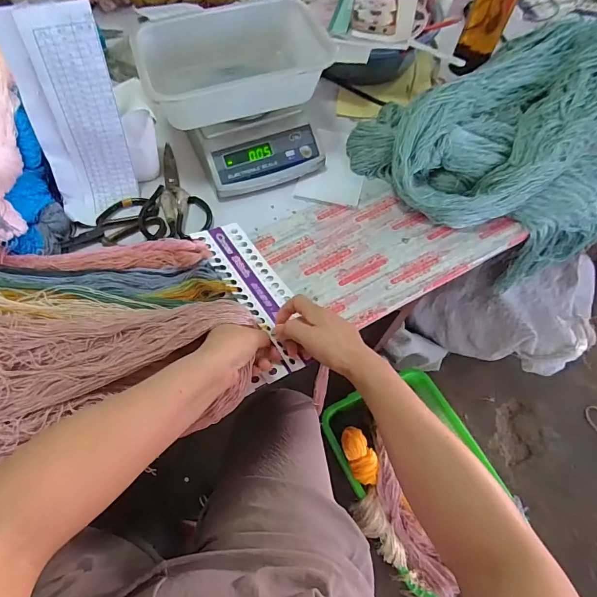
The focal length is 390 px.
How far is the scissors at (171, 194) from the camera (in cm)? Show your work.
Edge pixels: (169, 144), (169, 236)
True size across the line of sight ≈ 15.0 cm
Apparent size = 236 - 144 = 92 px
Distance from the camera = focal length * true size / apparent size = 390 * 15.0 / 92 = 63.6 cm
